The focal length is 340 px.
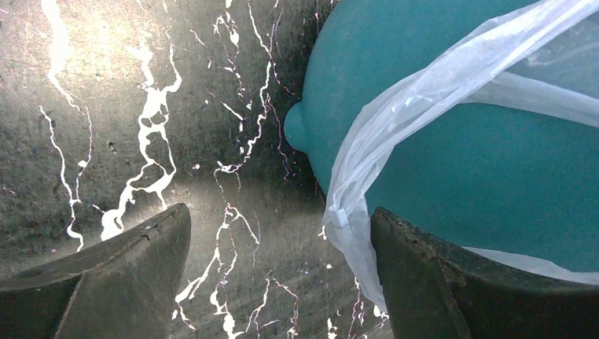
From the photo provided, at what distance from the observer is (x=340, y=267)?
305 millimetres

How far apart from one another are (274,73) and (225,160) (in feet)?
0.220

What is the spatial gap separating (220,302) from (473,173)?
0.183 m

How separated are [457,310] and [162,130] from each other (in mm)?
168

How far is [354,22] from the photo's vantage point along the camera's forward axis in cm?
15.5

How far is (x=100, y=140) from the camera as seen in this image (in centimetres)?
17.0

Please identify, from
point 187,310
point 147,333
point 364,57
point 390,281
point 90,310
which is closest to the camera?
point 90,310

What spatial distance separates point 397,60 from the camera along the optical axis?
138 mm

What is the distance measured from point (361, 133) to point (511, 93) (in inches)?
1.96

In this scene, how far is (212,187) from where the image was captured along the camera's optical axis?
214 mm

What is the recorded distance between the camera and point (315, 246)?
0.281 metres

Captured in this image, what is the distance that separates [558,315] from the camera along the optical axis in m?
0.050

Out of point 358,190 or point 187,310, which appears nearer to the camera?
point 358,190

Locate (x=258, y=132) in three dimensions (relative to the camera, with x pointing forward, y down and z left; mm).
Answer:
(228, -25, 28)

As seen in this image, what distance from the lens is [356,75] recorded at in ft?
0.498

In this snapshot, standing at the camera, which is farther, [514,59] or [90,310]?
[514,59]

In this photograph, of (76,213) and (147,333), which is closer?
(147,333)

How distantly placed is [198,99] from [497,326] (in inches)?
7.11

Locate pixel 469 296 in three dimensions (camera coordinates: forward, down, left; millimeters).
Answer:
(72, 27, -35)

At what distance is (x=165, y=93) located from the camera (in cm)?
18.7

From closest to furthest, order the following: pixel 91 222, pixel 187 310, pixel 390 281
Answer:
1. pixel 390 281
2. pixel 91 222
3. pixel 187 310

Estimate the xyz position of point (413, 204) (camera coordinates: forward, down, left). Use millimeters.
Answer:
(143, 14, -47)

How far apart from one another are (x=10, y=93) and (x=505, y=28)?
19.6 centimetres
